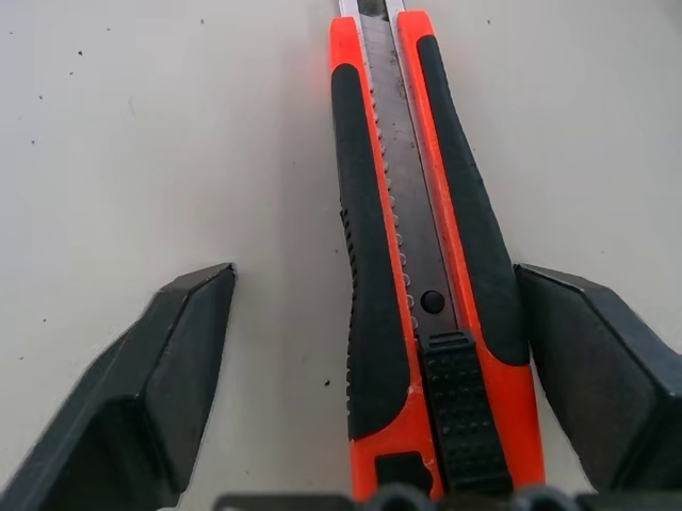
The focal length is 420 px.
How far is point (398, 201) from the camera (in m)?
0.10
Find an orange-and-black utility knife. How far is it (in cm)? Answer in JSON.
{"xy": [443, 414], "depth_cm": 7.4}
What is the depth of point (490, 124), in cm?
11.2
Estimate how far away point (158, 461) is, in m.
0.06
